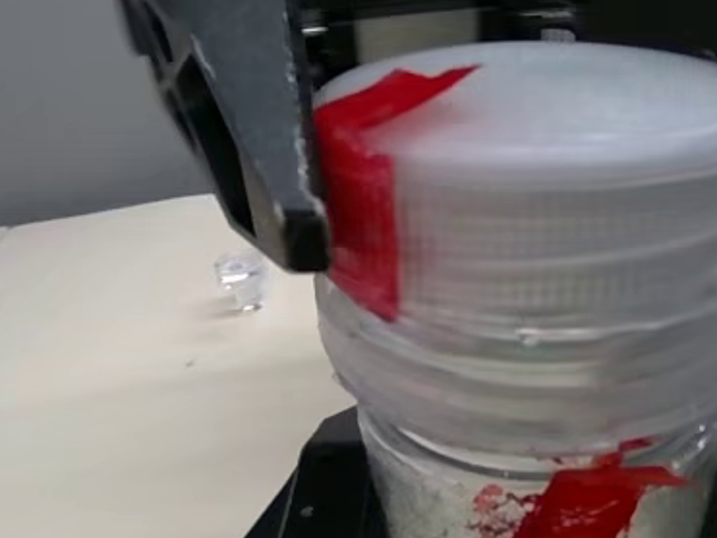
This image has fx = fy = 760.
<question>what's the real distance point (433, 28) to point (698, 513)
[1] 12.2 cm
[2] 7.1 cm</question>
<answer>[2] 7.1 cm</answer>
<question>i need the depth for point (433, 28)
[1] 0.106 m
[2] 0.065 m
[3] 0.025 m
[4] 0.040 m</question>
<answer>[1] 0.106 m</answer>
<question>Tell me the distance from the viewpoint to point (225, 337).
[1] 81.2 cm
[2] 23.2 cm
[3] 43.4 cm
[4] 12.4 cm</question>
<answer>[3] 43.4 cm</answer>
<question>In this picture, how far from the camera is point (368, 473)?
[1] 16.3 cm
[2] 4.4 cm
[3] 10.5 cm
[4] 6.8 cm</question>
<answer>[4] 6.8 cm</answer>
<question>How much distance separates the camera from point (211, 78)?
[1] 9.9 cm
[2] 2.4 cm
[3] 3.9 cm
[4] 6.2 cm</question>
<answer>[4] 6.2 cm</answer>
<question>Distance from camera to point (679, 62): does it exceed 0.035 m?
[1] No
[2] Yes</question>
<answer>[2] Yes</answer>
